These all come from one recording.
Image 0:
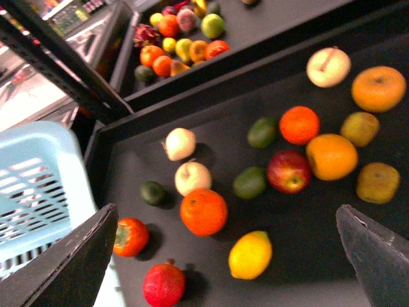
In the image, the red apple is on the right.
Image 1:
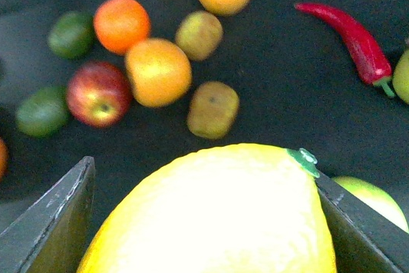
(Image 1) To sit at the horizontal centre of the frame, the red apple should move right.
